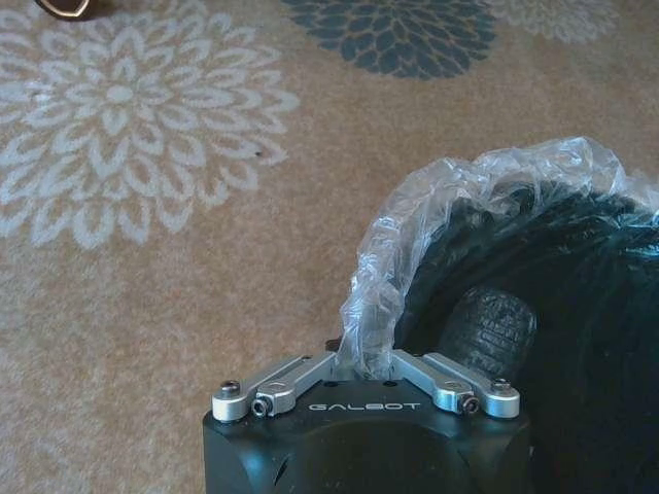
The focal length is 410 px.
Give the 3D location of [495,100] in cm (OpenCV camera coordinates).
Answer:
(26.0, -24.1, 63.7)

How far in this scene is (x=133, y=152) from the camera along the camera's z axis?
487mm

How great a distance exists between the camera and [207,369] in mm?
390

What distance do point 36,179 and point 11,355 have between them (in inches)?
7.83

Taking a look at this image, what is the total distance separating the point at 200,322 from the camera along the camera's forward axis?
409 millimetres

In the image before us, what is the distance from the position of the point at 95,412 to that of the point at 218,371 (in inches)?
4.35

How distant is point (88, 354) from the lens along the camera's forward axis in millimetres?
378

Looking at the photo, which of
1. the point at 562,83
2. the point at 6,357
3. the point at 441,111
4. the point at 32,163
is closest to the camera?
the point at 6,357

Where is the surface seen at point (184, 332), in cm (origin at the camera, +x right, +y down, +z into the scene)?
(-14.5, 8.0, 40.2)

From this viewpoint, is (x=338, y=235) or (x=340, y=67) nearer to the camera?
(x=338, y=235)

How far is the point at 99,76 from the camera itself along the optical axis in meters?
0.532

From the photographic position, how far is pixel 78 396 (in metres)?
0.361

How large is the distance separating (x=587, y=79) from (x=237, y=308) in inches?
27.94

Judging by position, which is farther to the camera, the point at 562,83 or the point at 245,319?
the point at 562,83

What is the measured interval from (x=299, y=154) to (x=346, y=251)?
149 millimetres

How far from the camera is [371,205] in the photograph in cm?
50.8

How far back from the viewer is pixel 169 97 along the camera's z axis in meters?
0.535

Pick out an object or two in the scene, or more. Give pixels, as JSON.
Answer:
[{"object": "crinkled clear plastic liner", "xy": [413, 216]}]
